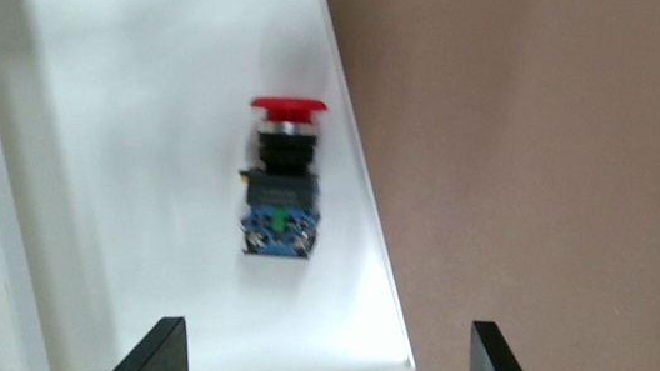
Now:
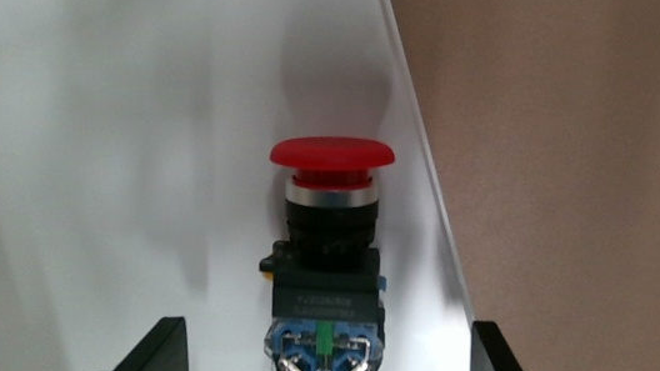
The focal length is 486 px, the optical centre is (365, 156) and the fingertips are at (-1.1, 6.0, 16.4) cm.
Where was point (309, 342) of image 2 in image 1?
[268, 222]
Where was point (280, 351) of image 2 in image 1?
[249, 228]
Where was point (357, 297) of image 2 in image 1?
[300, 192]
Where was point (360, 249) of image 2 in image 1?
[303, 162]
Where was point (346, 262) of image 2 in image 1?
[295, 170]
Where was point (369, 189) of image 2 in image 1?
[311, 126]
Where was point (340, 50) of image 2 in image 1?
[297, 47]
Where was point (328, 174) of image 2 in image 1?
[284, 113]
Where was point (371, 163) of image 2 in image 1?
[313, 108]
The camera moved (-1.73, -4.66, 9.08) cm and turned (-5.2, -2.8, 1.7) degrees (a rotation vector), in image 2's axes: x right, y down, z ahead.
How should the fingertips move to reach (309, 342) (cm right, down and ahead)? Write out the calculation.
In image 1: (268, 222)
Lens distortion: small
Without the rotation = (268, 222) rotated by (5.2, 2.8, -1.7) degrees = (295, 180)
Parallax in y = 180 - 342 = -162 px
Pixels from centre = 180 - 156 = 24 px
Depth = (focal length * move down - pixels from centre * move ahead) / parallax = (486 * (-4.66) - 24 * 9.08) / (-162) = (-2264.76 - 217.92) / (-162) = -2482.68 / (-162) = 15.3 cm
Right of the camera = (x - centre x) * depth / focal length = (309 - 365) * 15.3 / 486 = -1.8 cm
Down from the camera = (y - centre y) * depth / focal length = (342 - 156) * 15.3 / 486 = 5.9 cm
From the fingertips = (right, down, depth) - fingertips = (-1.8, 5.9, 15.3) - (-1.1, 6.0, 16.4) = (-0.7, -0.1, -1.1) cm
Between the fingers? yes
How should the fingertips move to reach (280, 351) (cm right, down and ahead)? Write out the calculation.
In image 1: (249, 228)
Lens distortion: small
Without the rotation = (249, 228) rotated by (5.2, 2.8, -1.7) degrees = (276, 186)
Parallax in y = 186 - 351 = -165 px
Pixels from centre = 186 - 156 = 30 px
Depth = (focal length * move down - pixels from centre * move ahead) / parallax = (486 * (-4.66) - 30 * 9.08) / (-165) = (-2264.76 - 272.4) / (-165) = -2537.16 / (-165) = 15.4 cm
Right of the camera = (x - centre x) * depth / focal length = (280 - 365) * 15.4 / 486 = -2.7 cm
Down from the camera = (y - centre y) * depth / focal length = (351 - 156) * 15.4 / 486 = 6.2 cm
From the fingertips = (right, down, depth) - fingertips = (-2.7, 6.2, 15.4) - (-1.1, 6.0, 16.4) = (-1.6, 0.2, -1.0) cm
Between the fingers? yes
